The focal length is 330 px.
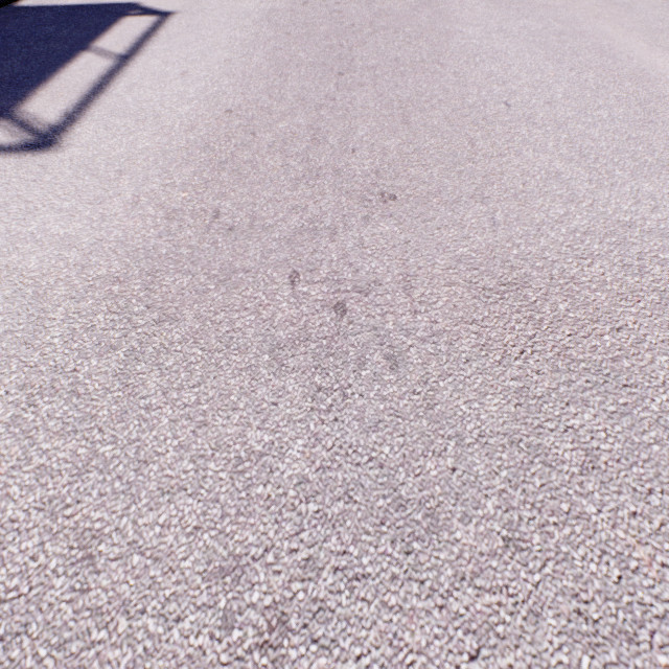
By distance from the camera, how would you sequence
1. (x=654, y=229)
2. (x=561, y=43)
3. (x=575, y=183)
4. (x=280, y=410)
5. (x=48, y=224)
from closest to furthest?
(x=280, y=410)
(x=654, y=229)
(x=48, y=224)
(x=575, y=183)
(x=561, y=43)

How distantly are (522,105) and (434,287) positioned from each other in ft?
4.68

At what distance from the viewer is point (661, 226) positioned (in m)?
1.15

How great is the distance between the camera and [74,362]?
0.88m

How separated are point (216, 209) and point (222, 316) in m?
0.52

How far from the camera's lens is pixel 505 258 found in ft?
3.51

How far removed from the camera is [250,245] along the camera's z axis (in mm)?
1133

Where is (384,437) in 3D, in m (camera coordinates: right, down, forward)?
(0.11, 0.23, 0.75)

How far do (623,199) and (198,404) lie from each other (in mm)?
1611

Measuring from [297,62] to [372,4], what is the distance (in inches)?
59.7

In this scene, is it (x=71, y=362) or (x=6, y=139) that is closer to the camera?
(x=71, y=362)

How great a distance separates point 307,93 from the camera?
186cm

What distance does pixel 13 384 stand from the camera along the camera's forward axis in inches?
33.3

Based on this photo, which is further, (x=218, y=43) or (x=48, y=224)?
(x=218, y=43)

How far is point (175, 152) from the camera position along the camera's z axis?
4.95 ft

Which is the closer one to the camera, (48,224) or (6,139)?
(48,224)

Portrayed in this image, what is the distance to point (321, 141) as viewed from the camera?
5.04ft

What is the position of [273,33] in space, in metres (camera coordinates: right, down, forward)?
(-0.46, -2.25, 2.50)

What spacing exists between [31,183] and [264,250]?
1.11m

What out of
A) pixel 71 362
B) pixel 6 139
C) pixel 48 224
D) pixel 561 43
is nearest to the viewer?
pixel 71 362

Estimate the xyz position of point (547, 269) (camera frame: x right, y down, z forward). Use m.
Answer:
(0.66, -0.20, 1.04)

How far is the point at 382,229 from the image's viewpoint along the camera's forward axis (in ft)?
3.83

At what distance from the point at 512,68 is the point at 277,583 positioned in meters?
2.75
